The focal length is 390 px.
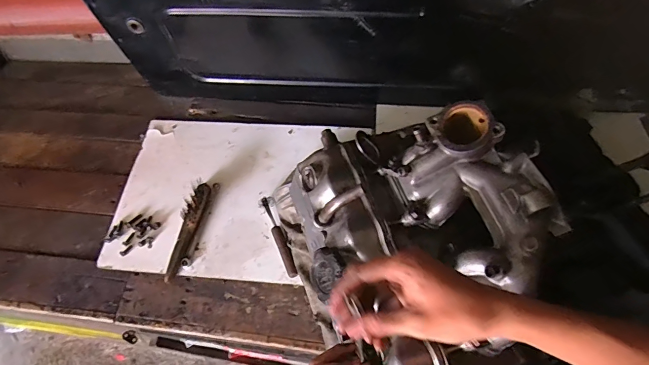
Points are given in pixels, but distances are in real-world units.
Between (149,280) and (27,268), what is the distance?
0.25 meters

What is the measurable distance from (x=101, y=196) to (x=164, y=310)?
1.013ft

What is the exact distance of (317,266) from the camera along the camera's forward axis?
45.7cm

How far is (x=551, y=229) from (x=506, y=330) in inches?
5.63

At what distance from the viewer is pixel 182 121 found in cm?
91.5

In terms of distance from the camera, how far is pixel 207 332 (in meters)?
0.70

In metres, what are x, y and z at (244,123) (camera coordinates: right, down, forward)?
(-0.182, -0.134, 0.898)

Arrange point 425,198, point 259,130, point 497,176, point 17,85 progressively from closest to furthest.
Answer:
point 497,176 → point 425,198 → point 259,130 → point 17,85

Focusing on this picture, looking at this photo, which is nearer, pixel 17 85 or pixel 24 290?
pixel 24 290

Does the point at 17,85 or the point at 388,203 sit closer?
the point at 388,203

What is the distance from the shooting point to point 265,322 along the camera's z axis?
0.71 metres

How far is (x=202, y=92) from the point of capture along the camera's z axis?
91.3 centimetres

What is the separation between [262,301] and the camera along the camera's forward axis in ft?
2.39

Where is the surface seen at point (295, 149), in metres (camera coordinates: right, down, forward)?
(-0.063, -0.071, 0.855)

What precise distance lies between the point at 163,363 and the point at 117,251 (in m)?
0.67

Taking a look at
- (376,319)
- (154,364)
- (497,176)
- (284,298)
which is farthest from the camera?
(154,364)

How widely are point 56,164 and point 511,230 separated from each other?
94.2cm

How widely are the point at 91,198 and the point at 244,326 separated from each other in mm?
444

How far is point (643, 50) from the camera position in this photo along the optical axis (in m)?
0.88

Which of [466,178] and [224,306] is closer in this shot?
[466,178]

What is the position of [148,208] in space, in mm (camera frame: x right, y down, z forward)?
(-363, 55, 816)

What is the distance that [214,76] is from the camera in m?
0.87

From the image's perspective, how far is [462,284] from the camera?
1.076 feet
